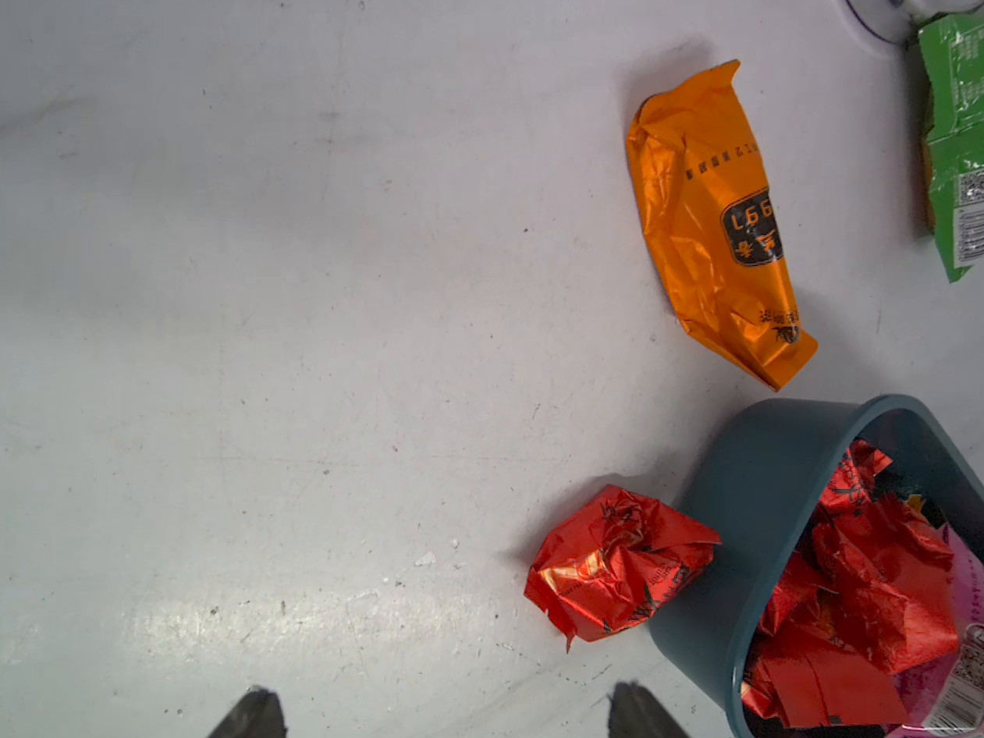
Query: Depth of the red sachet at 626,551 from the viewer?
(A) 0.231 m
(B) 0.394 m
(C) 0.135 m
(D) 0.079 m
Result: (A) 0.231 m
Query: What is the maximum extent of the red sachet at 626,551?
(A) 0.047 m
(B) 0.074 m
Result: (B) 0.074 m
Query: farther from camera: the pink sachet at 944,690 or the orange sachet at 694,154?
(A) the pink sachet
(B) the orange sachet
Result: (A) the pink sachet
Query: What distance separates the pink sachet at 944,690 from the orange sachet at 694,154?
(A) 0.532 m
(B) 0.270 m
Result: (B) 0.270 m
